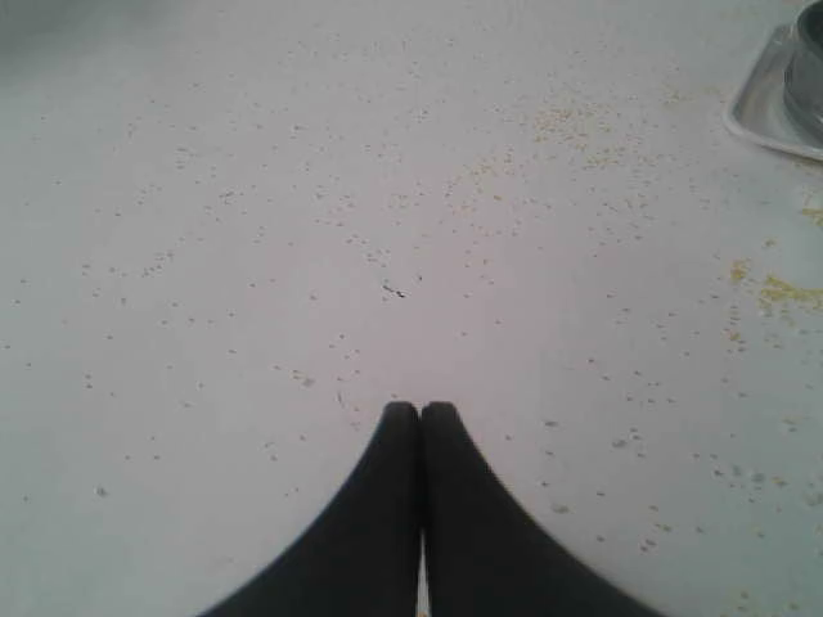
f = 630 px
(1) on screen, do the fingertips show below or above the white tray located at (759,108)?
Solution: Below
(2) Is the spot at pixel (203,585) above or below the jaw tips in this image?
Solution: Below
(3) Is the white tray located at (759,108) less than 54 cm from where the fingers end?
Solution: Yes
